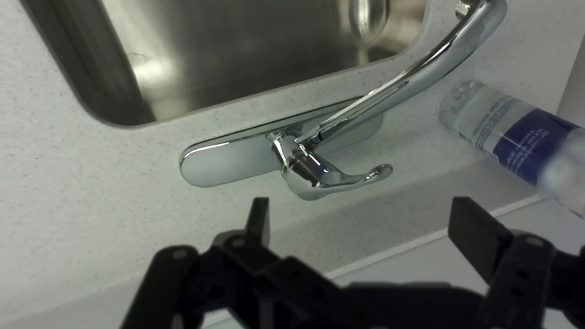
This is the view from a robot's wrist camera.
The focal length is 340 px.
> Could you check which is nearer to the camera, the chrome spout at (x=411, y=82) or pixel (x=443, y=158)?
chrome spout at (x=411, y=82)
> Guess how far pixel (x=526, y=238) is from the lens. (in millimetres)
117
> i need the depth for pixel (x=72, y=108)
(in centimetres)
31.9
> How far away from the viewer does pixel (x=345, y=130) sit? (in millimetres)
327
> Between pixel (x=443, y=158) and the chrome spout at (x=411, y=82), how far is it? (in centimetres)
29.6
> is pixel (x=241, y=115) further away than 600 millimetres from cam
Nope
